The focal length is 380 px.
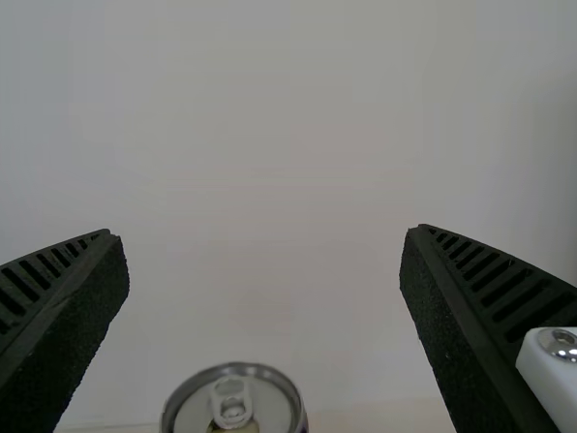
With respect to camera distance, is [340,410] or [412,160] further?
[340,410]

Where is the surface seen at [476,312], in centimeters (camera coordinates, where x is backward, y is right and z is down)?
(-7.9, 3.9, 2.0)

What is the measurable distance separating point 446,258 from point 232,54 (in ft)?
0.672

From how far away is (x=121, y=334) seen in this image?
0.291 m

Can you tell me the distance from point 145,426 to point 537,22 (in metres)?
0.431

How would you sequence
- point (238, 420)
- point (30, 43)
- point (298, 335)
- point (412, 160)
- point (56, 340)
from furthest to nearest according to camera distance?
point (298, 335)
point (412, 160)
point (30, 43)
point (238, 420)
point (56, 340)

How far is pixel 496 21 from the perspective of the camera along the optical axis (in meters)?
0.262

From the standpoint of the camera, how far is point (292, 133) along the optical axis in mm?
266

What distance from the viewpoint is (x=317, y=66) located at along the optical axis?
0.837 ft

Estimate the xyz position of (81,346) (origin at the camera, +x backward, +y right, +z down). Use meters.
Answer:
(-0.090, -0.049, 0.031)

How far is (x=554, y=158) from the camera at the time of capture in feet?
0.985

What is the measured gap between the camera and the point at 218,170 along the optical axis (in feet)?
0.875

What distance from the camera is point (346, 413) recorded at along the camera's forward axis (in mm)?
332

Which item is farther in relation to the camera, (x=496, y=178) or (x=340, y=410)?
(x=340, y=410)

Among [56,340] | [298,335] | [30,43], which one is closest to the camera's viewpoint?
[56,340]

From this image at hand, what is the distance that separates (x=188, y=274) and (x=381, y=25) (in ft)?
0.737

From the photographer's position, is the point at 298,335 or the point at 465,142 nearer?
the point at 465,142

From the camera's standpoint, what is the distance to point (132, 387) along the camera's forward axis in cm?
30.6

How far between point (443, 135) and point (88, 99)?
0.824ft

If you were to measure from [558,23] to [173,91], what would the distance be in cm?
28.1

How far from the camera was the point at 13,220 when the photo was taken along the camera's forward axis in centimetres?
25.6

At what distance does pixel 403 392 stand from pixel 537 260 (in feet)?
0.552

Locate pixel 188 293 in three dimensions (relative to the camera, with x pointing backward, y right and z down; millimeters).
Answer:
(-288, -76, 59)
